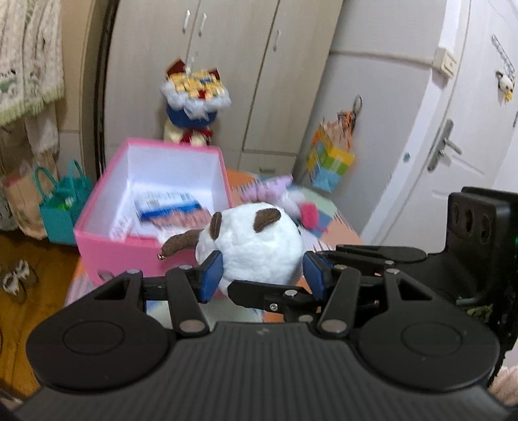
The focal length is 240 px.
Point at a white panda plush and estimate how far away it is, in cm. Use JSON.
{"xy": [258, 240], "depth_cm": 14.7}
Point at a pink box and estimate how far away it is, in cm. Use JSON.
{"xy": [142, 164], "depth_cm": 47.9}
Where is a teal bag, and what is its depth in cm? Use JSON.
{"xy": [65, 211], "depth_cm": 72.6}
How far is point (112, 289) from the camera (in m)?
0.08
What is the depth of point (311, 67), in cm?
112.0
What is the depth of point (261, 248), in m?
0.14
